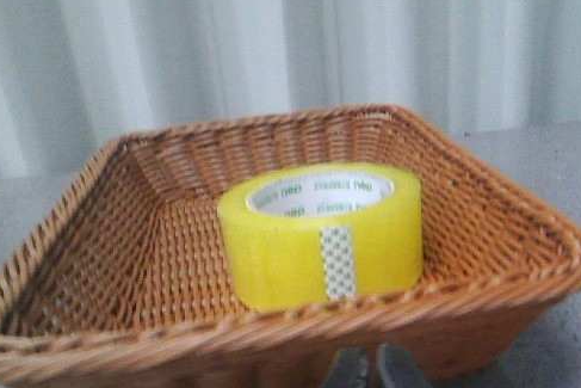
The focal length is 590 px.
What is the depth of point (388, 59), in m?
0.66
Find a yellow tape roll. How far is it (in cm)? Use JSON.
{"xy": [327, 232], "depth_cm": 27.8}
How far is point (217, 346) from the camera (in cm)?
19.1
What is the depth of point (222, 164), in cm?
48.3
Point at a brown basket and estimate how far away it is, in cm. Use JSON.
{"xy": [116, 319], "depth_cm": 29.4}
